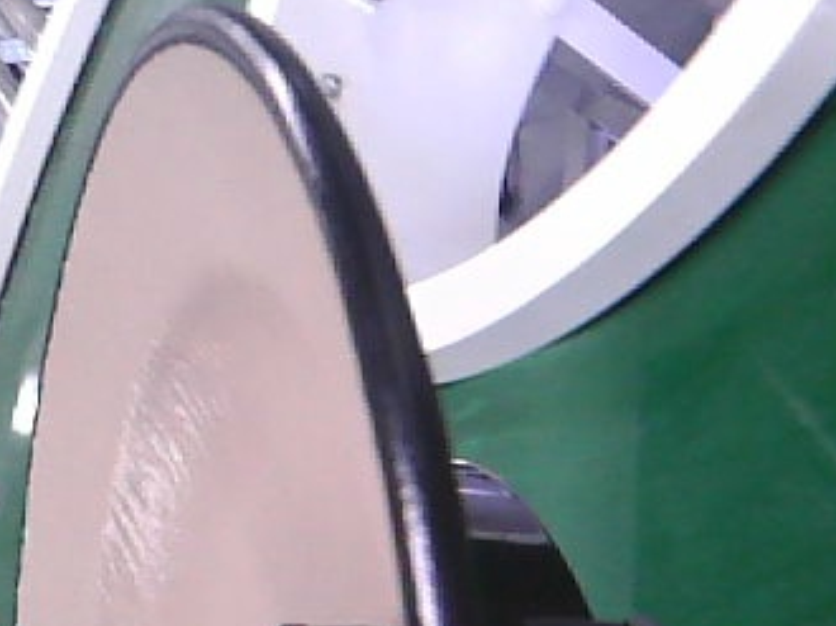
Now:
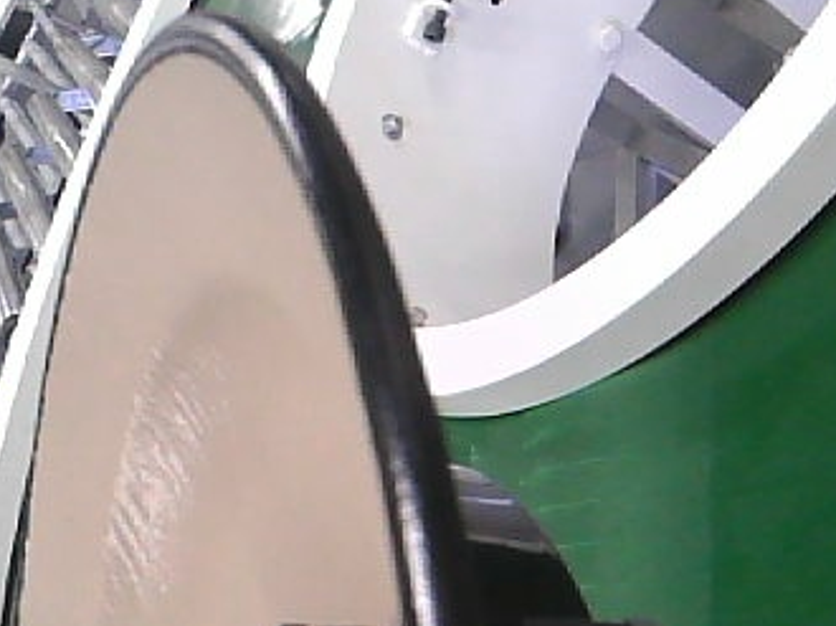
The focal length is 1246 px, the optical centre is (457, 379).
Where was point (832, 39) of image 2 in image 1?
[763, 6]
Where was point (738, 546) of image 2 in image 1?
[662, 523]
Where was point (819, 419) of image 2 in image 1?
[745, 396]
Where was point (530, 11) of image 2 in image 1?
out of view
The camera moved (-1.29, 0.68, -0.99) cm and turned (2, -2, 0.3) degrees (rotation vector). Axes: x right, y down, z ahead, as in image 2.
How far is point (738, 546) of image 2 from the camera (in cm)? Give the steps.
Match in image 1: (662, 523)
Lens distortion: small
Without the rotation = (662, 523) rotated by (-2, 2, -0.3) degrees = (709, 567)
Disparity in x = 709 - 738 = -29 px
Pixels from centre = 709 - 457 = 252 px
Depth = (focal length * move right - pixels from centre * move ahead) / disparity = (1246 * (-1.29) - 252 * (-0.99)) / (-29) = (-1607.34 - (-249.48)) / (-29) = -1357.86 / (-29) = 46.8 cm
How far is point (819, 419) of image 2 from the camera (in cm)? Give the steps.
Match in image 1: (745, 396)
Lens distortion: small
Without the rotation = (745, 396) rotated by (-2, 2, -0.3) degrees = (792, 438)
Disparity in x = 792 - 819 = -27 px
Pixels from centre = 792 - 457 = 335 px
Depth = (focal length * move right - pixels from centre * move ahead) / disparity = (1246 * (-1.29) - 335 * (-0.99)) / (-27) = (-1607.34 - (-331.65)) / (-27) = -1275.69 / (-27) = 47.2 cm
